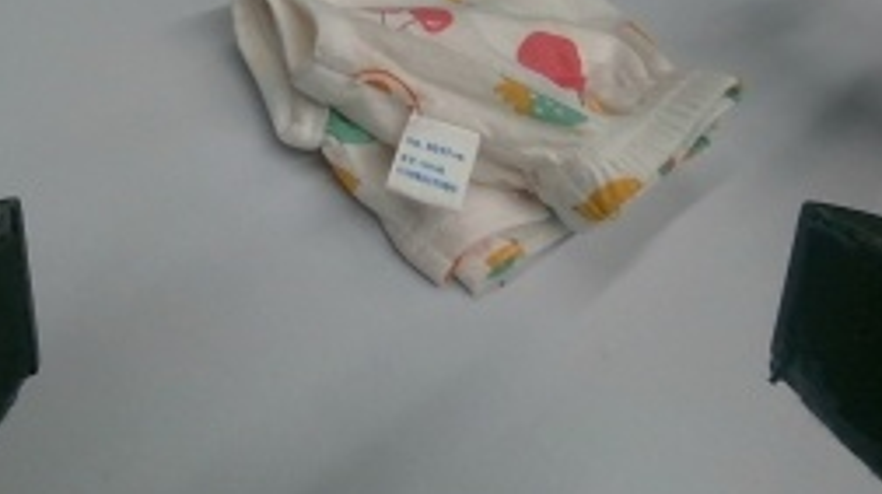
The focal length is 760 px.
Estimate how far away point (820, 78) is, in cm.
35.5
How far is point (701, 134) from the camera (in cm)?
23.9
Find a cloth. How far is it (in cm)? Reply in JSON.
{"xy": [446, 26], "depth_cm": 25.3}
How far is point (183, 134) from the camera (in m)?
0.222
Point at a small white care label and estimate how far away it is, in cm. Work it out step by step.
Position in the image: (425, 176)
Opposite edges: (395, 151), (469, 172)
Span in the image = sqrt((469 - 395)^2 + (172 - 151)^2) = 77 px
Real span ≈ 2.0 cm
Distance from the camera = focal length * real span / span in the image = 760 * 2.0 / 77 = 19.7 cm
